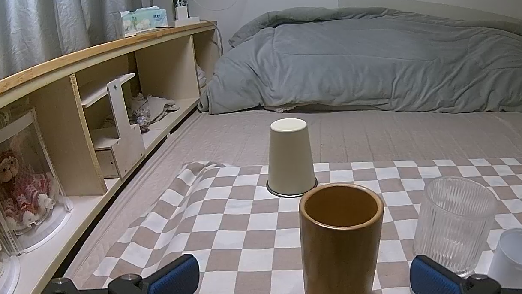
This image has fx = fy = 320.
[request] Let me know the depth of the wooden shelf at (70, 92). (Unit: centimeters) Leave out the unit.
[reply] 44.8
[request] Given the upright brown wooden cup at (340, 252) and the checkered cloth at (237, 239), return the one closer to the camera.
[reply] upright brown wooden cup
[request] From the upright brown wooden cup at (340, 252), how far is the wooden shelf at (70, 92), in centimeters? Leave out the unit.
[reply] 53.8
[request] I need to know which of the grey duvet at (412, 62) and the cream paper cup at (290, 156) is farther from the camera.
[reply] grey duvet
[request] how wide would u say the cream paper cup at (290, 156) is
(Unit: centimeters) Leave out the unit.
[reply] 6.7
